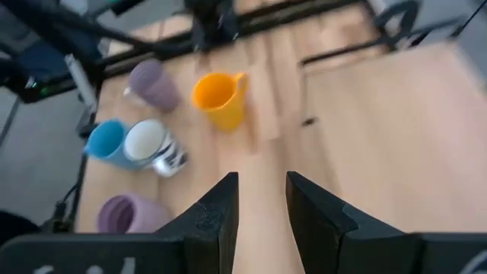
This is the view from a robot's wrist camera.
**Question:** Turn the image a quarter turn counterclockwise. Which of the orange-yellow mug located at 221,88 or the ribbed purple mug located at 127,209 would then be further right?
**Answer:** the ribbed purple mug

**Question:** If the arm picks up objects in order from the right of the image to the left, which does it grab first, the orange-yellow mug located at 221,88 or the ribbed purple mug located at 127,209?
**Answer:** the orange-yellow mug

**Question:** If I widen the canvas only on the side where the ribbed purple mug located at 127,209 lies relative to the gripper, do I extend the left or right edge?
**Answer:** left

